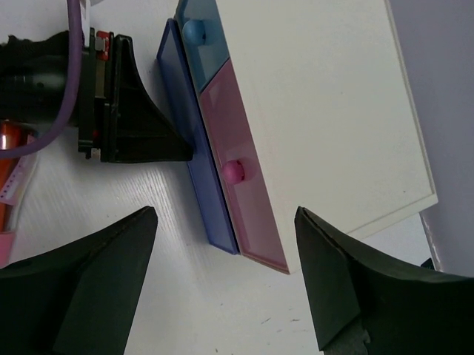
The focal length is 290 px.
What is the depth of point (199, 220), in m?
0.337
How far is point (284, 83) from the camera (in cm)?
20.6
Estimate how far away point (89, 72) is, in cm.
20.3
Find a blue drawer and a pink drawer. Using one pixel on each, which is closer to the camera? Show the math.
Blue drawer: at (172, 61), depth ≈ 27.9 cm
Pink drawer: at (224, 116), depth ≈ 22.2 cm
Comparison: 22.2 < 27.9
Answer: pink drawer
